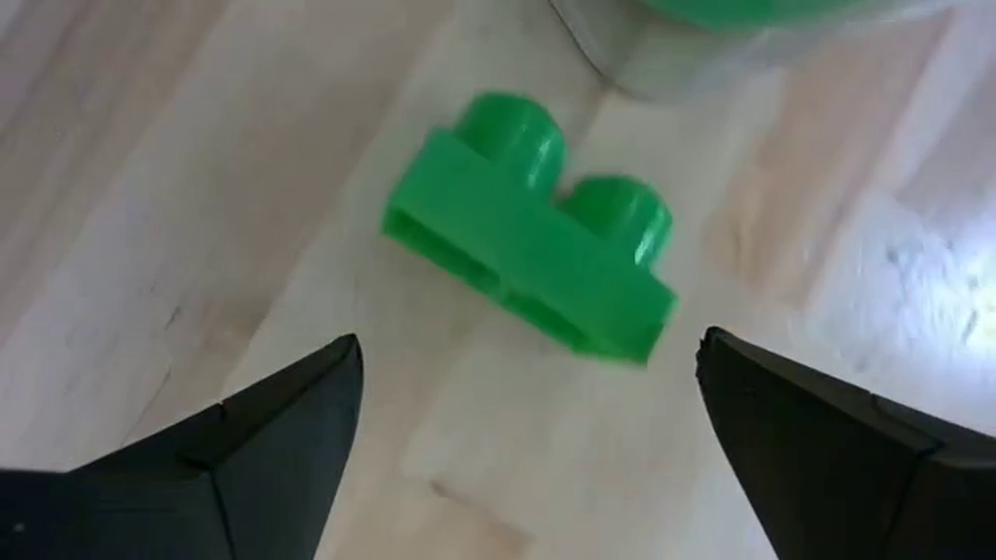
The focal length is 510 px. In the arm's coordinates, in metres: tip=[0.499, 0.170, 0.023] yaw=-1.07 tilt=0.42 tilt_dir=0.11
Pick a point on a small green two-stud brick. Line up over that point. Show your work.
Small green two-stud brick: pixel (531, 248)
Spot straight below the gripper: (516, 348)
Error right in the image: about -0.003 m
Error up in the image: about 0.024 m
Image right, in the arm's axes = (cos(yaw), sin(yaw)) = (cos(-1.07), sin(-1.07)) = (0.480, -0.877)
Image up, in the arm's axes = (-sin(yaw), cos(yaw)) = (0.877, 0.480)
Move = error right * image right + error up * image up = -0.003 * (0.480, -0.877) + 0.024 * (0.877, 0.480) = (0.020, 0.014) m
New position = tip + move = (0.499, 0.170) + (0.020, 0.014) = (0.519, 0.184) m
Distance to move = sqrt(0.020^2 + 0.014^2) = 0.024 m
Lined up to begin with (within 0.02 m)? 0.024 >= 0.02, so no
